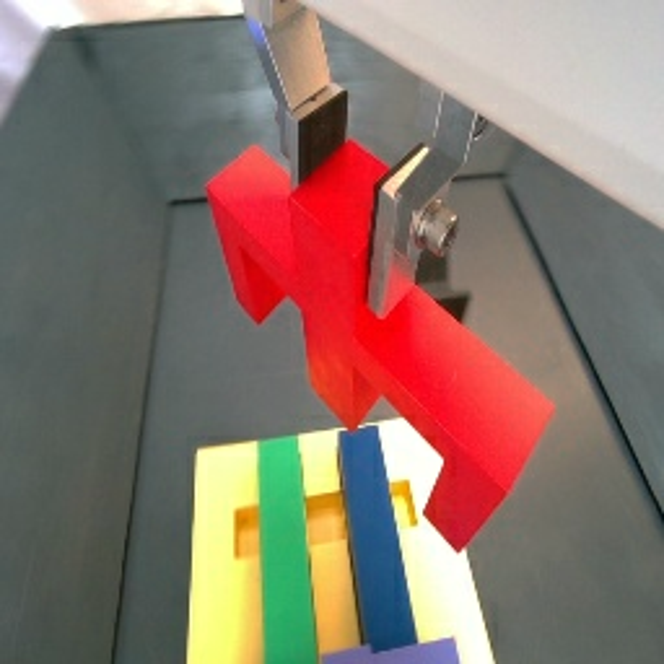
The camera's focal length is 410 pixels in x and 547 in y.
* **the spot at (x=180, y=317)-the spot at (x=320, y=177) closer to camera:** the spot at (x=320, y=177)
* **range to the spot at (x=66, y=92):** 540 mm
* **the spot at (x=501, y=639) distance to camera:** 357 mm
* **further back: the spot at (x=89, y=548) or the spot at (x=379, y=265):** the spot at (x=89, y=548)
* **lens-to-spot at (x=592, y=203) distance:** 578 mm
